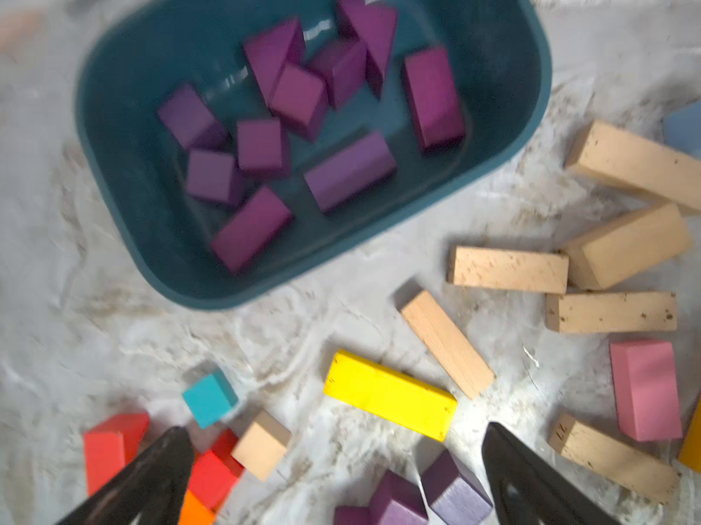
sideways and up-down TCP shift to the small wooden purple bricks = 0.8cm right, 5.4cm up
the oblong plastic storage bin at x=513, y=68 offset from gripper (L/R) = 10.4cm right
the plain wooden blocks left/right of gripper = right
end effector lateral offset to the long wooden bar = 3.8cm right
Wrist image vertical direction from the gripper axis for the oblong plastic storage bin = up
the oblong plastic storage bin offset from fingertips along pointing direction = 14.3cm
